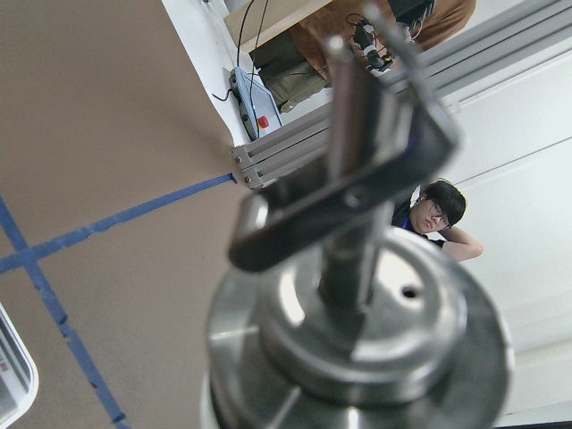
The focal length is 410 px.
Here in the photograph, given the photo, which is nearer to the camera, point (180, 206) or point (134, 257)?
point (134, 257)

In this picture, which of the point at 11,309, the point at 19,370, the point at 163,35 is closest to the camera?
the point at 19,370

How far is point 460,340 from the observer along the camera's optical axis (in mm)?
119

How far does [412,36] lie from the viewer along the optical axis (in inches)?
47.41

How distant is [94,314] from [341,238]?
25.5 centimetres

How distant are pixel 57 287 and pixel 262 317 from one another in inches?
8.77

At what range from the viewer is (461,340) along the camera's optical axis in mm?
119

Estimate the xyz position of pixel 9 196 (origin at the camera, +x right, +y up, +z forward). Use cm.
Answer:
(-18.9, 1.2, 28.1)

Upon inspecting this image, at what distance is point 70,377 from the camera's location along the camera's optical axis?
26.9 centimetres

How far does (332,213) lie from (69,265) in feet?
0.86

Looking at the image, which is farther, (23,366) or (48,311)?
(48,311)

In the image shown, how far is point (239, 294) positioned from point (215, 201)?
40.5cm

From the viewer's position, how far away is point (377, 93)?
9.6cm

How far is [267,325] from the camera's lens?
0.396 feet

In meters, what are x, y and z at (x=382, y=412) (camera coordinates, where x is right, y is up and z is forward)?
(0.025, -0.052, 0.108)

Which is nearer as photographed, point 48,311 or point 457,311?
point 457,311

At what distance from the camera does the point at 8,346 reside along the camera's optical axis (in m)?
0.22

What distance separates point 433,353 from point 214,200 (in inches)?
17.19

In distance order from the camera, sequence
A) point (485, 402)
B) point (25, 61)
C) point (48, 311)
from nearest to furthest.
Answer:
point (485, 402)
point (48, 311)
point (25, 61)

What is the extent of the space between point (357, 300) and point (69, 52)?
398 millimetres

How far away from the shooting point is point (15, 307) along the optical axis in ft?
0.84

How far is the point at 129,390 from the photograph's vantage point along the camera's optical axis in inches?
12.00

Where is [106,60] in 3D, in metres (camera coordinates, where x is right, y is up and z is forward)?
(-0.194, 0.164, 0.443)
